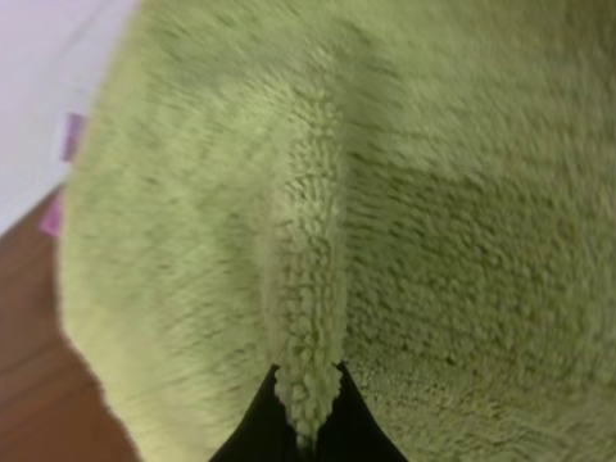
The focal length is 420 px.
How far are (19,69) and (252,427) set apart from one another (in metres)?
0.288

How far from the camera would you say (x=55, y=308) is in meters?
0.273

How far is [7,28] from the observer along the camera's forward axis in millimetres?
236

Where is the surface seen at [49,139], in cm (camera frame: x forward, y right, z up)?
(29.3, -18.5, 6.6)

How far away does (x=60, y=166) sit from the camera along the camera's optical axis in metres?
0.310

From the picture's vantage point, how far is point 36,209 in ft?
1.030

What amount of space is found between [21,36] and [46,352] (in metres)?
0.195

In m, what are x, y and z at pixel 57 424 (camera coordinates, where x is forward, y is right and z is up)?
(0.242, -0.149, -0.114)

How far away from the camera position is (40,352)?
0.267 metres

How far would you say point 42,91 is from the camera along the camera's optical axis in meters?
0.268

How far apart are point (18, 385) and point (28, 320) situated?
4.2 centimetres

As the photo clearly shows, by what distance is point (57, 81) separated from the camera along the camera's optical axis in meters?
0.267

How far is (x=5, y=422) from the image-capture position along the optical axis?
0.263 m

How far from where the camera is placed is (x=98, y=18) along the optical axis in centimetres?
25.0

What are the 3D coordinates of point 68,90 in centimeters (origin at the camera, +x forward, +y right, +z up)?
(27.4, -16.0, 9.4)
